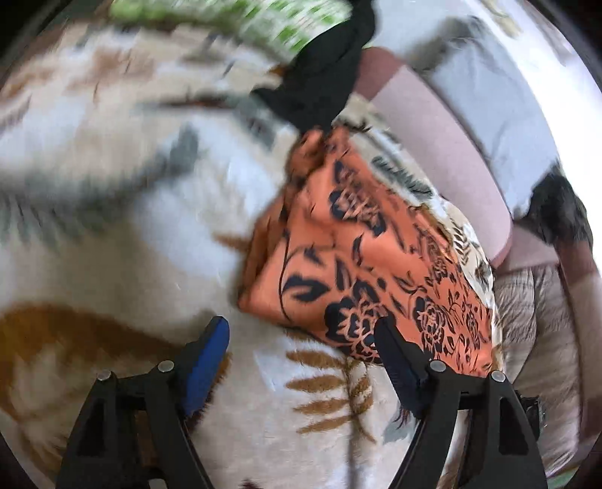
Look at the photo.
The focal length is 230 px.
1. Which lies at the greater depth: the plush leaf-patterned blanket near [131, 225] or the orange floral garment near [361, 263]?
Farther: the orange floral garment
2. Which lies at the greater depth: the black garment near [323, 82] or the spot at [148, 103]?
Farther: the black garment near [323, 82]
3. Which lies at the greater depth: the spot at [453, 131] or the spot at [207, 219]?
Farther: the spot at [453, 131]
